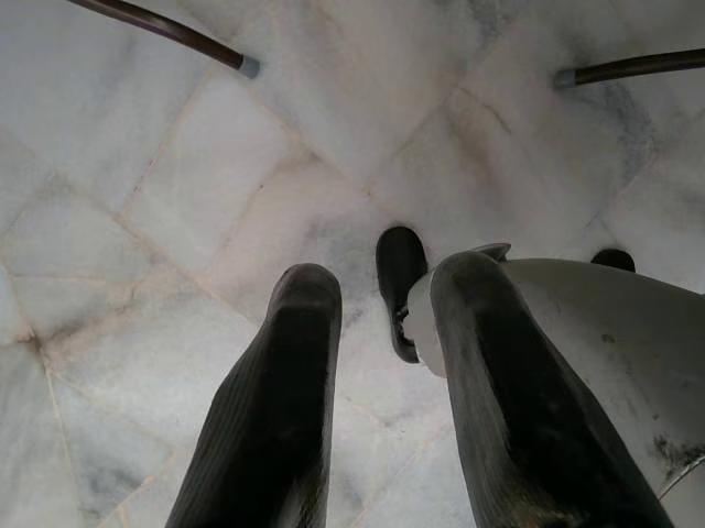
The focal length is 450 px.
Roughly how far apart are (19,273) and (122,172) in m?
0.215

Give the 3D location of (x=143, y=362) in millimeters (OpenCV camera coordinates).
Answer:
(-317, 150, 669)

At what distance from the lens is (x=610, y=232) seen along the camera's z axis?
0.663m

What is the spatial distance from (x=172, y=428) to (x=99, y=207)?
0.346 m

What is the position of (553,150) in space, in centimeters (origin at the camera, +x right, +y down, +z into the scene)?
(28.8, -16.3, 65.3)

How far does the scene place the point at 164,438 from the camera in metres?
0.680

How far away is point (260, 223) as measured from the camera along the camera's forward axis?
654mm

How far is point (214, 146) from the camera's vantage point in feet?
2.116

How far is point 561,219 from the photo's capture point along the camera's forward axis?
0.660 m

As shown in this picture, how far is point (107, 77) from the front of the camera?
2.098 ft

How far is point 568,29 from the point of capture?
63.9 cm

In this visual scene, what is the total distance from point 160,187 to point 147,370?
0.273m

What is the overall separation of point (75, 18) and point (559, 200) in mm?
741

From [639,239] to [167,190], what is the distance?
27.46 inches

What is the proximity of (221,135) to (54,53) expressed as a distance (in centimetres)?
26.4

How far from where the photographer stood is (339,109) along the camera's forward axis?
645 mm

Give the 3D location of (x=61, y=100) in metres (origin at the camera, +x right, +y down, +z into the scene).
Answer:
(-0.422, -0.232, 0.640)

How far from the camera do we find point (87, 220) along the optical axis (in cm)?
65.0
